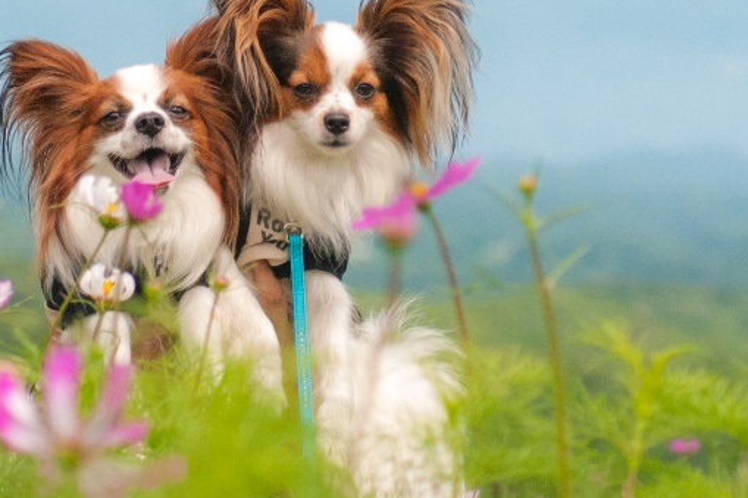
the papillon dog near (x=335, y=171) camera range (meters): 1.40
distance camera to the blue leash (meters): 1.25
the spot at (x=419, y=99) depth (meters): 1.43
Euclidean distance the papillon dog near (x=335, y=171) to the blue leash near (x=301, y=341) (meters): 0.20
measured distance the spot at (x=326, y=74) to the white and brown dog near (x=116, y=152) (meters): 0.18
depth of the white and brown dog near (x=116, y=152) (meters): 1.31
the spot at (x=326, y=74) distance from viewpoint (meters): 1.39
